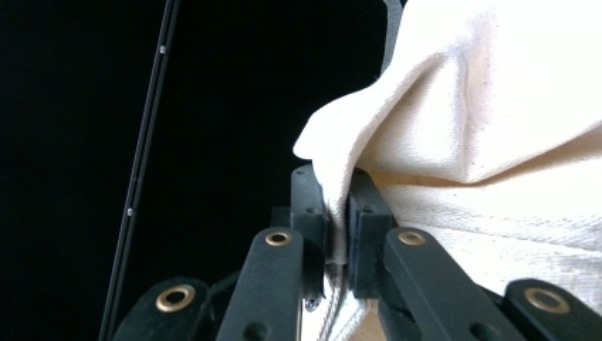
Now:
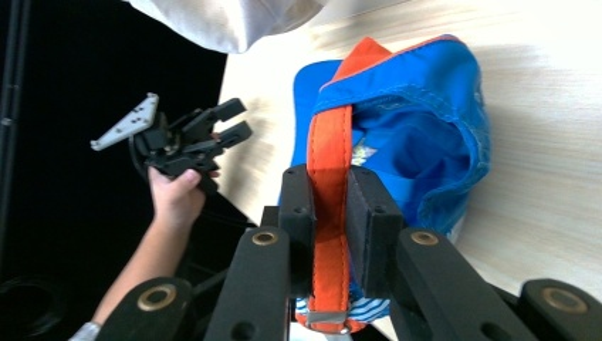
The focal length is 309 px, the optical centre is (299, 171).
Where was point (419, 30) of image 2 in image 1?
out of view
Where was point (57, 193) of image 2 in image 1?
[160, 274]
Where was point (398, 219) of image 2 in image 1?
on the gripper
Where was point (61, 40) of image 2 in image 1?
[177, 135]
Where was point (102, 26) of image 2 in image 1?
[210, 119]
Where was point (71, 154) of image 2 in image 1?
[175, 236]
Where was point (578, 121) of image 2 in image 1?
out of view
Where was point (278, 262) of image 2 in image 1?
on the gripper
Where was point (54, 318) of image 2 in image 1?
out of view
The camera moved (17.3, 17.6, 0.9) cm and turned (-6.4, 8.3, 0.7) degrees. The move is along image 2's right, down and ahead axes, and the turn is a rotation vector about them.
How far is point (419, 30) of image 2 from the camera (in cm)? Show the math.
In image 1: out of view, so can't triangulate
Depth by eye ≈ 22.9 cm
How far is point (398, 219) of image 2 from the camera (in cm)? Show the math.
In image 1: it moves with the camera, so can't triangulate
Depth by eye ≈ 7.5 cm
